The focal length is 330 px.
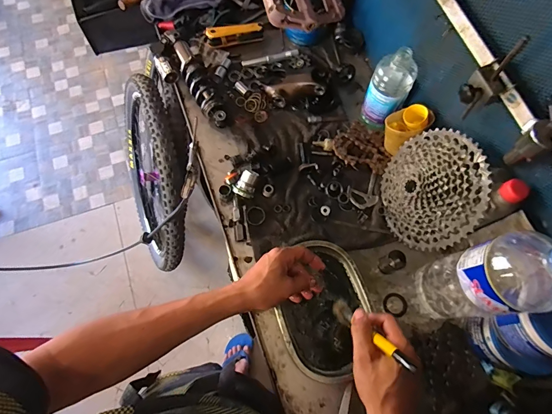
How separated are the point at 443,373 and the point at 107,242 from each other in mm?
1399

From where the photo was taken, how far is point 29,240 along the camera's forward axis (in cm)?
145.7

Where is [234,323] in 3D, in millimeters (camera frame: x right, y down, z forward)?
(-168, 471, 1347)

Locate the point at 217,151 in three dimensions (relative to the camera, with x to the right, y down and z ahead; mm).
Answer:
(-118, -113, 676)

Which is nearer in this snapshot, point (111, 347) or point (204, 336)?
point (111, 347)

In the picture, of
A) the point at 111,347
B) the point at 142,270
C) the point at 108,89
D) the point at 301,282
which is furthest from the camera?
the point at 108,89

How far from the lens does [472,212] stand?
19.28 inches

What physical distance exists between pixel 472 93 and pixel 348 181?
26.3 cm

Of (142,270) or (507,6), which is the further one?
(142,270)

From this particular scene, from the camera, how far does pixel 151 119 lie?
3.069ft

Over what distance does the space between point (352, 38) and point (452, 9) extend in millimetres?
318

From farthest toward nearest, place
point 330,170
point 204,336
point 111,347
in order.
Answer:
point 204,336 → point 330,170 → point 111,347

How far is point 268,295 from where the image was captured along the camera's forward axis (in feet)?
1.52

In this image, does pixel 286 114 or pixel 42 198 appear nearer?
pixel 286 114

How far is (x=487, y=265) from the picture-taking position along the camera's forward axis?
368mm

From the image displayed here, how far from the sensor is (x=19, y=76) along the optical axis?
1.73 meters

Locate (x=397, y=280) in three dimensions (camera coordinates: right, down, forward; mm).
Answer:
(220, 133, 606)

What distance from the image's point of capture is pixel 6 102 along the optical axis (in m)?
1.69

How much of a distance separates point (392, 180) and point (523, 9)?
298mm

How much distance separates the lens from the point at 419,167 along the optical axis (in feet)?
1.80

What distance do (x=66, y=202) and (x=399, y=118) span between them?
1494mm

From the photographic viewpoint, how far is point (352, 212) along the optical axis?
63.0 centimetres

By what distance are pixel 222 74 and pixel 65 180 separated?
119.9 centimetres
